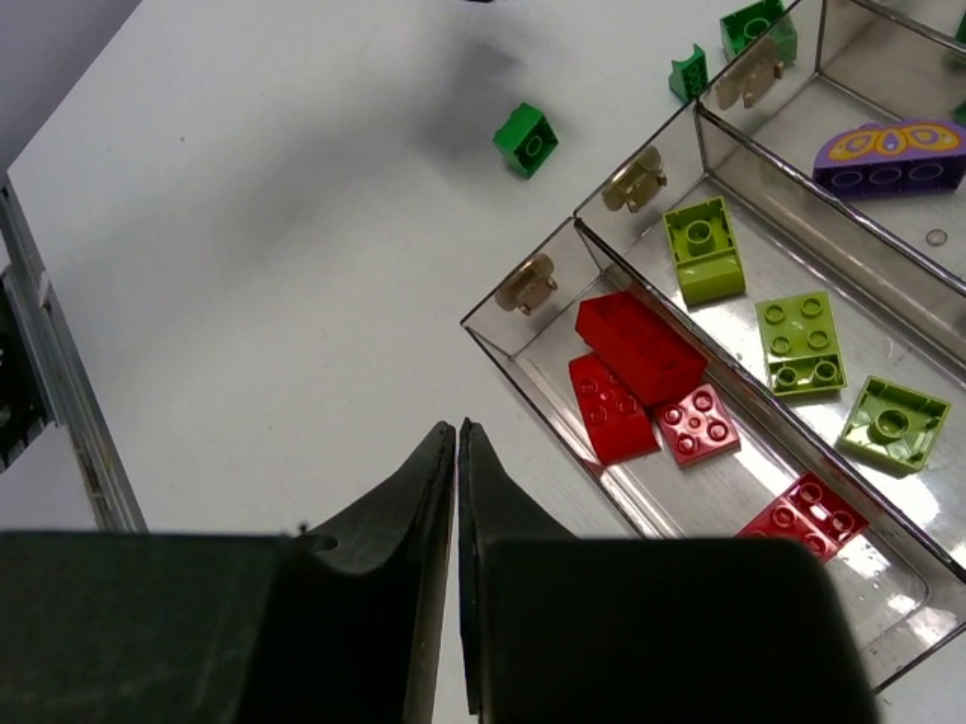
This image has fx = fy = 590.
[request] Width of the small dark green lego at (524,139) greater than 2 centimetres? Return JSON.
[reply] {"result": true}
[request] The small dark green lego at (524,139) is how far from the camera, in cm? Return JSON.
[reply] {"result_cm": 36.7}
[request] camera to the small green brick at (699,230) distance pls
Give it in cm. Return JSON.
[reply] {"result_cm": 31.6}
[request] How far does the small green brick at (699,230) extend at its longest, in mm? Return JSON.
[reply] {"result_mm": 52}
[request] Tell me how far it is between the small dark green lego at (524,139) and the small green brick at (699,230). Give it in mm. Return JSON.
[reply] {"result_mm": 124}
